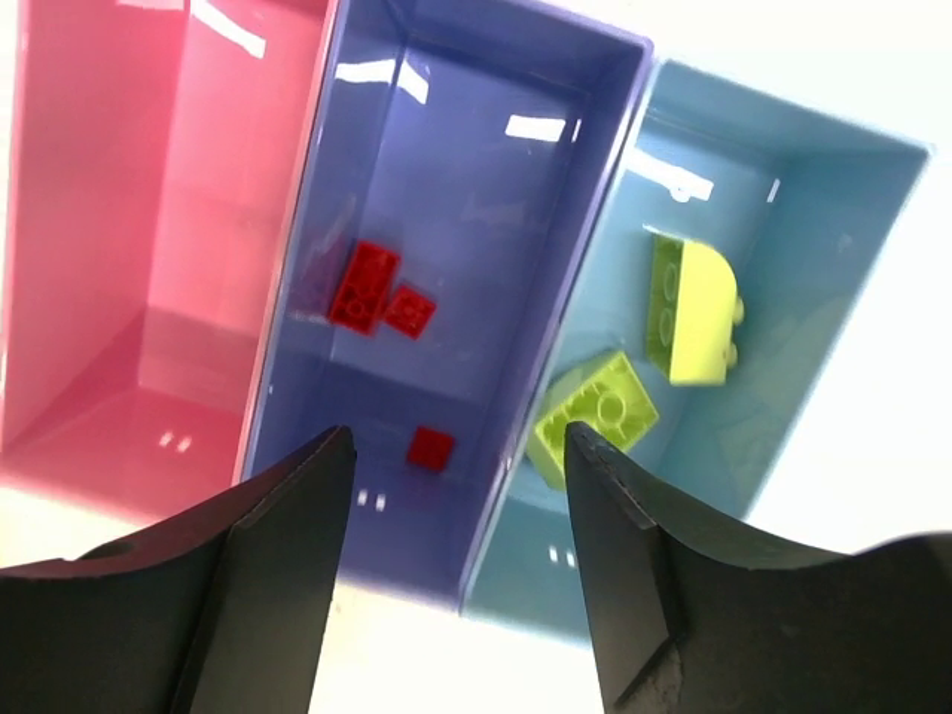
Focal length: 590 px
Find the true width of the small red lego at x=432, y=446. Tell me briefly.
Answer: roughly 0.6 inches
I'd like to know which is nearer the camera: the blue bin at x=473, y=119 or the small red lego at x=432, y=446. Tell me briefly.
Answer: Pretty sure it's the blue bin.
